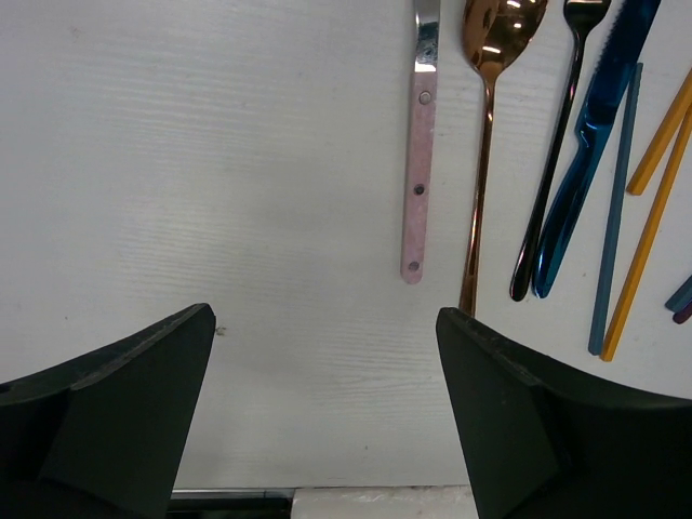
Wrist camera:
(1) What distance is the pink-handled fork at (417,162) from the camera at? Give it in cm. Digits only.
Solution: 21.7
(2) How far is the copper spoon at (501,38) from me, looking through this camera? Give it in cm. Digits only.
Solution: 18.9
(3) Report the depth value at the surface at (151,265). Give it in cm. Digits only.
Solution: 23.1
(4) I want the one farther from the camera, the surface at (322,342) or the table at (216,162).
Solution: surface at (322,342)
